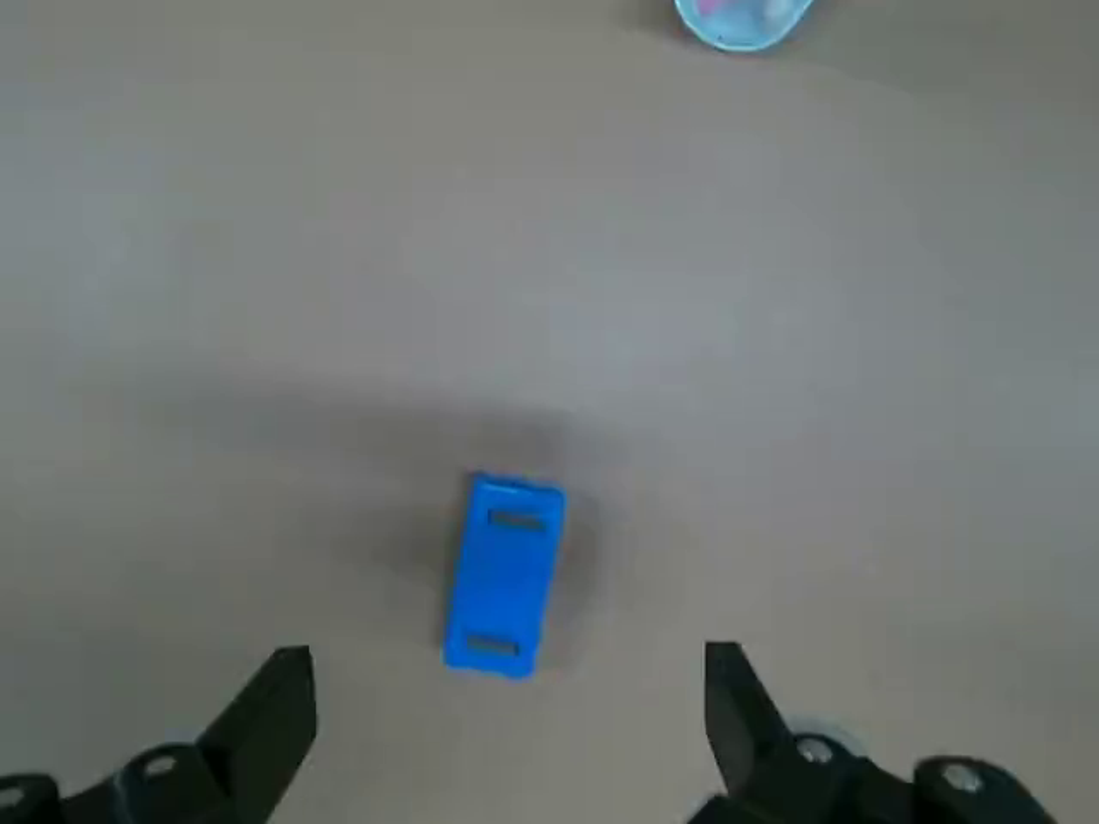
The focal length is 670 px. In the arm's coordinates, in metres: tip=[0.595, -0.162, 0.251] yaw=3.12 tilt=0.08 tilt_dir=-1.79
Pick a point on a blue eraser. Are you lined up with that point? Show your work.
Blue eraser: at (512, 515)
Where the gripper would land: (532, 497)
Gap right in the image ≈ -0.011 m
Gap up in the image ≈ -0.010 m
Image right, in the arm's axes = (cos(yaw), sin(yaw)) = (cos(3.12), sin(3.12)) = (-1.000, 0.022)
Image up, in the arm's axes = (-sin(yaw), cos(yaw)) = (-0.022, -1.000)
Move = gap right · image right + gap up · image up = -0.011 · (-1.000, 0.022) + (-0.010) · (-0.022, -1.000) = (0.011, 0.010) m
Goal = tip + move = (0.595, -0.162) + (0.011, 0.010) = (0.606, -0.152) m
Distance to move = √(0.011² + 0.010²) = 0.015 m
Lined up (within 0.02 m)? 0.015 < 0.02, so yes
